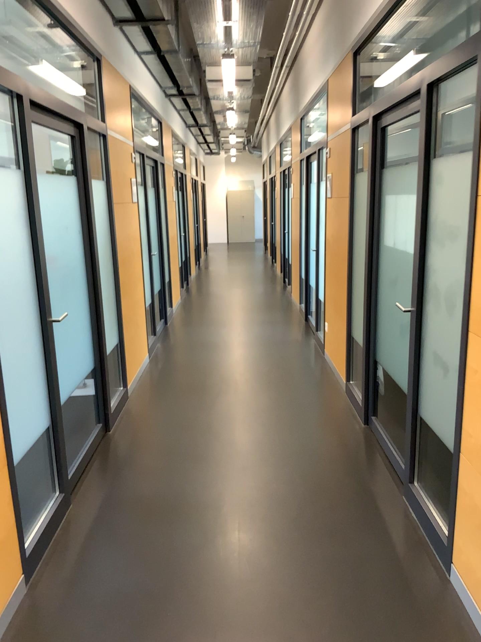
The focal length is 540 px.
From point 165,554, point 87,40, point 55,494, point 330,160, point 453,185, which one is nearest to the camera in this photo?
point 453,185

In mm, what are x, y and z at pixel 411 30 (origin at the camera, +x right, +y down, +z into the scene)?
(1312, -2170, 4098)

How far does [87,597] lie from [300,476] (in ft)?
4.39

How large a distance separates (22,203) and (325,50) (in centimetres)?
342

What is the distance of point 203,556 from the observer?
7.97 ft

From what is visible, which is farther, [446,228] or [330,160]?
[330,160]

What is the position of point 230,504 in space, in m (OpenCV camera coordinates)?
(-0.05, 1.00, 2.83)

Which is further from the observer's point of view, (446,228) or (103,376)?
(103,376)

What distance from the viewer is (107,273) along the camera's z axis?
153 inches

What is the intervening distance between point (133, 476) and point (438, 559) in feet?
5.58

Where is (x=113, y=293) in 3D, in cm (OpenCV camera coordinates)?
(-94, -15, 397)

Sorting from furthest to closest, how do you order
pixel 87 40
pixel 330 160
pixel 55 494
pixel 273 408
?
pixel 330 160 → pixel 273 408 → pixel 87 40 → pixel 55 494

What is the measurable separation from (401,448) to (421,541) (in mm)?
604

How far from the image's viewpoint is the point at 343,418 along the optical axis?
3.87 meters

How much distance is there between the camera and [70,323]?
3.08 metres

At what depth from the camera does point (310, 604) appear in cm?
212

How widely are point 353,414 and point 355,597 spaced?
73.0 inches

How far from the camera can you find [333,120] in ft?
15.0

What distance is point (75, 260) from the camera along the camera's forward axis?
3176mm

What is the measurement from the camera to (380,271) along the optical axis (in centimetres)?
333

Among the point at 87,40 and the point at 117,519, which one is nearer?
the point at 117,519

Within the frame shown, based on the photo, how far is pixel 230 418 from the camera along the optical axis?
394cm

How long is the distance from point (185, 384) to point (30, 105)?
2719 mm
